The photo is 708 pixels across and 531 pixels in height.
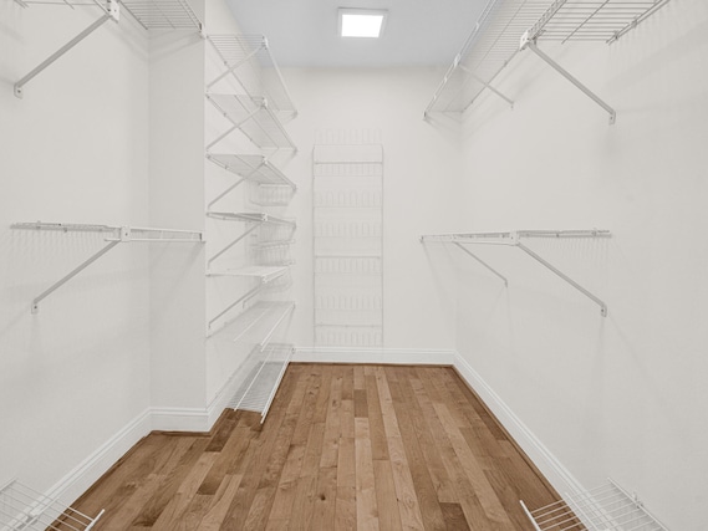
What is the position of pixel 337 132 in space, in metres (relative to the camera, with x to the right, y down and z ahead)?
(-0.15, -1.17, 3.40)

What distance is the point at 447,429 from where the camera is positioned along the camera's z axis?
2.28 metres

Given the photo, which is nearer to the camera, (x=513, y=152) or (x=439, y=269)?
(x=513, y=152)

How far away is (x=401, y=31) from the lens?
2807 millimetres

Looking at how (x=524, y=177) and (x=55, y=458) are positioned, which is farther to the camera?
(x=524, y=177)

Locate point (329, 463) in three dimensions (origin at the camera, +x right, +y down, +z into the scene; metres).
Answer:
(-0.12, 0.98, 1.91)

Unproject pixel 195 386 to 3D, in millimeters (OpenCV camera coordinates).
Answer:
(-886, 675, 2135)

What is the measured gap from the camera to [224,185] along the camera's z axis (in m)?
2.41

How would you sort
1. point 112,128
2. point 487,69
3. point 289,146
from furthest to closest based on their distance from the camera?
1. point 289,146
2. point 487,69
3. point 112,128

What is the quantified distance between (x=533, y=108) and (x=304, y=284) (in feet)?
7.20

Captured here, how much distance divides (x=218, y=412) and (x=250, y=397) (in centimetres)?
30

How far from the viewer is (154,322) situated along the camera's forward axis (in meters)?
2.11

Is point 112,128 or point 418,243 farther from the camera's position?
point 418,243

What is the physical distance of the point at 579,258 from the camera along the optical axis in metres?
1.57

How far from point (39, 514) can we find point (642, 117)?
2325 mm

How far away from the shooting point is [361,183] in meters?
3.41

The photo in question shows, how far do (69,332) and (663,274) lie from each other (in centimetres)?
210

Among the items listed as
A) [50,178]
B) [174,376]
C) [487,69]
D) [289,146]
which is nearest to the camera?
[50,178]

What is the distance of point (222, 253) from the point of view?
2.27 metres

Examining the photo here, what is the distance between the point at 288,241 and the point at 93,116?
5.56 feet

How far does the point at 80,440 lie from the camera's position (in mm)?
1592

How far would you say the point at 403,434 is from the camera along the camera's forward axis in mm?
2207

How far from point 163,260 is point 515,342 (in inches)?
79.5
